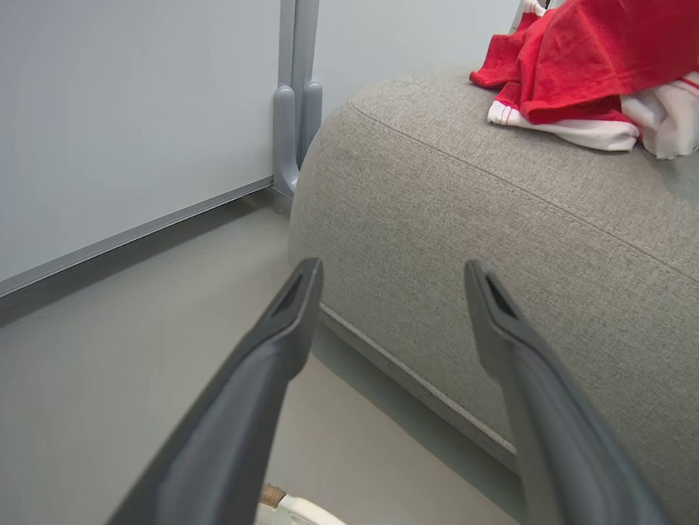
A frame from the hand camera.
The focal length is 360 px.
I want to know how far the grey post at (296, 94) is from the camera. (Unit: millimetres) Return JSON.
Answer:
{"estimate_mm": 603}
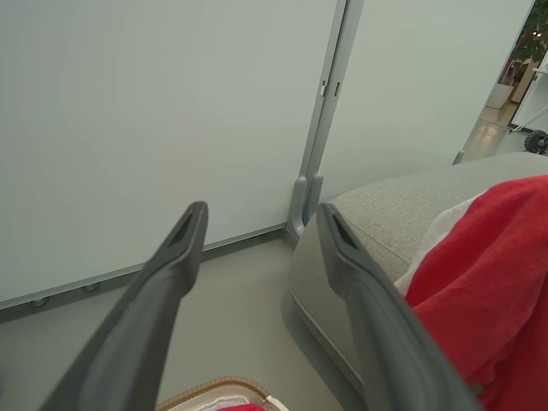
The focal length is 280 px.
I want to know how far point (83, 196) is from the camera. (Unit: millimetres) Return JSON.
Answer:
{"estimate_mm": 480}
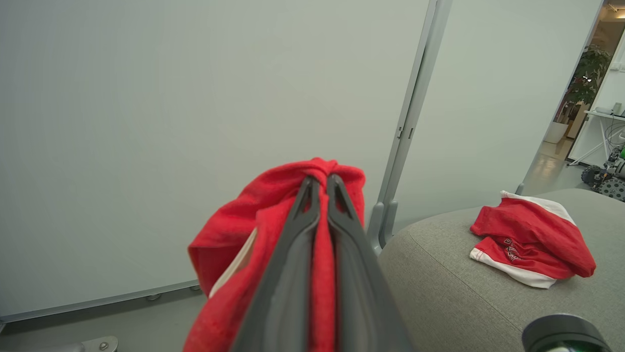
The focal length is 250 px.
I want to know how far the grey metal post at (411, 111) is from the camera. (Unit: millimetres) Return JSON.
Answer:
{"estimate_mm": 733}
